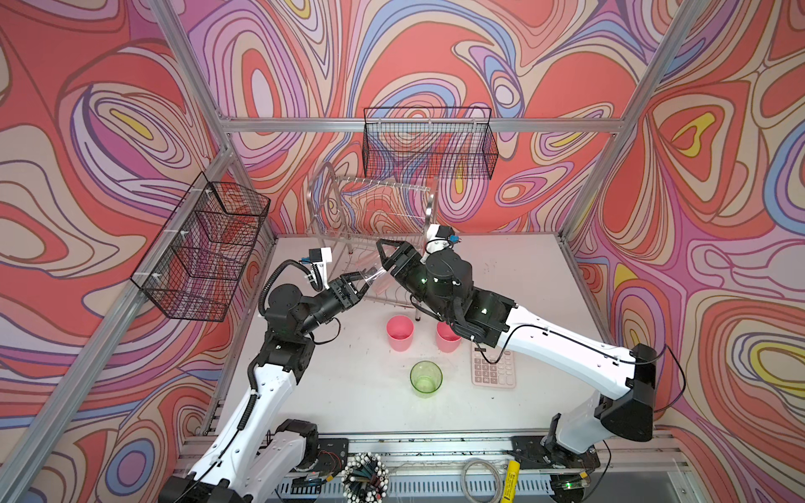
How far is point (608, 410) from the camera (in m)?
0.455
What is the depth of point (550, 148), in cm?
102.4
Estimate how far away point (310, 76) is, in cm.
85.0
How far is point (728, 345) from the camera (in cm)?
64.0
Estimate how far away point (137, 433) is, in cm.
62.6
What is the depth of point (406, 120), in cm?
91.5
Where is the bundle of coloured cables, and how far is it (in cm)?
(365, 472), 60.2 cm
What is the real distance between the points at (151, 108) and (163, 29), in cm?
20.5
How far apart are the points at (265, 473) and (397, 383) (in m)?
0.422
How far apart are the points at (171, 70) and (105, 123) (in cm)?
27.6
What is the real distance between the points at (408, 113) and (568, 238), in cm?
83.5
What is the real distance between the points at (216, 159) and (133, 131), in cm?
27.8
